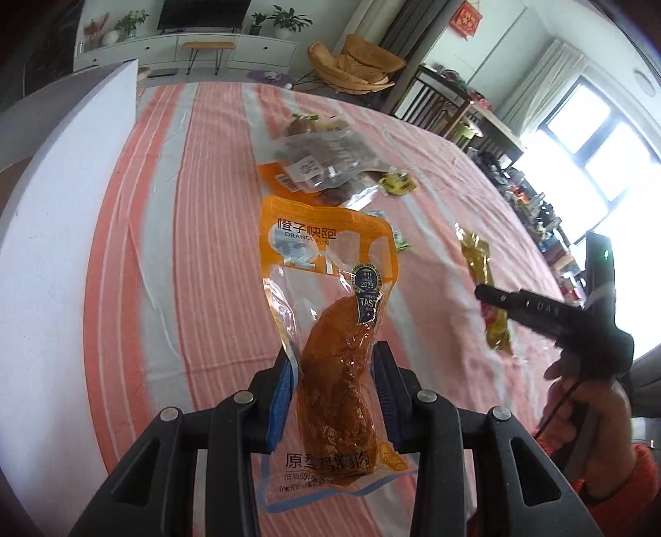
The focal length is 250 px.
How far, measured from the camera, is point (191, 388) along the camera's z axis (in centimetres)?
12.9

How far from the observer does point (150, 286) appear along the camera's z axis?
0.147m

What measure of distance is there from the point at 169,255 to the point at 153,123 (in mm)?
239

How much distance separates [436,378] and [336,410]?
143 millimetres

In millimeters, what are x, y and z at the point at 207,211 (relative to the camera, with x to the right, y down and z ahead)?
(-112, -63, 197)

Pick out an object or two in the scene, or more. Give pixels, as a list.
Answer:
- orange-topped clear chicken pouch [330, 330]

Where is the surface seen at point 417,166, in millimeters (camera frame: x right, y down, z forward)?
(157, -219, 424)

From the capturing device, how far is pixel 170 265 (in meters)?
0.161

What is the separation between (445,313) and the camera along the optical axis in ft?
0.819

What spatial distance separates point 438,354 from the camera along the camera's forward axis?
21.8 cm

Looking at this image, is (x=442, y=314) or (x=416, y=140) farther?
(x=416, y=140)

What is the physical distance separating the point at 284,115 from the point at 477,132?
2.169m

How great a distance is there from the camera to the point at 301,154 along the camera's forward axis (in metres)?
0.244

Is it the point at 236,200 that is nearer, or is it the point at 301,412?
the point at 301,412

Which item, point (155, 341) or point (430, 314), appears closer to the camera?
point (155, 341)

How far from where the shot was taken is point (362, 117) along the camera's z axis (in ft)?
1.523

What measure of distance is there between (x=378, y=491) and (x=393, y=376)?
0.125m

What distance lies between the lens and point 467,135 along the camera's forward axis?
1.683 m
